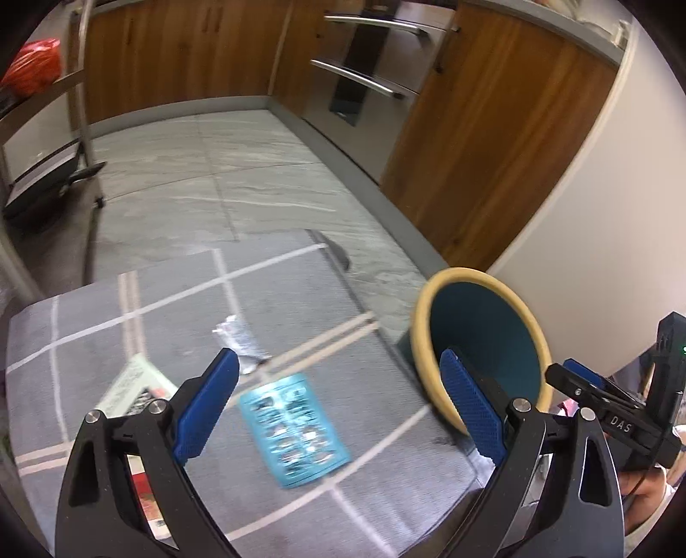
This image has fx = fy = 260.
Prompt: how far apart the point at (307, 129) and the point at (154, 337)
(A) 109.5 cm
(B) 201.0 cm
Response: A

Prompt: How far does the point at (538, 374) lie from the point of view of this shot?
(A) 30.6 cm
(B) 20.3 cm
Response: A

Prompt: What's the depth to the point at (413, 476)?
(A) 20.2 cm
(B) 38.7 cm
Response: A

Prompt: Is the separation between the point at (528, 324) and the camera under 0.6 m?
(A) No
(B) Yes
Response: B

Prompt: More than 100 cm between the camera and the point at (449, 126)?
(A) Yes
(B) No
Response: B

